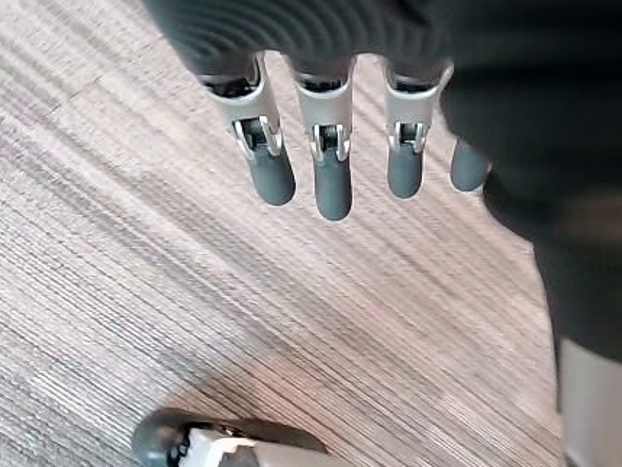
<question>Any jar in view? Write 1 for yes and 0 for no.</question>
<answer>0</answer>
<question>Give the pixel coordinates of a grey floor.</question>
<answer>[70, 267]</answer>
